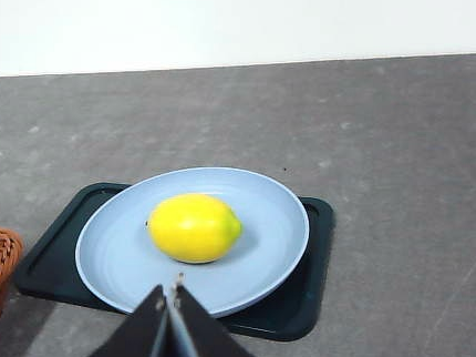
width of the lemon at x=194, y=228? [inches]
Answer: 2.6 inches
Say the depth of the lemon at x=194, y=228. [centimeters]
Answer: 38.4 centimeters
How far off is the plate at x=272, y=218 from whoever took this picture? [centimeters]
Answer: 44.0 centimeters
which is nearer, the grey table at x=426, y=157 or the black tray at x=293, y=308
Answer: The black tray
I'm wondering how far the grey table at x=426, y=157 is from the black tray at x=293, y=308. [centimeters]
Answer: 24.1 centimeters
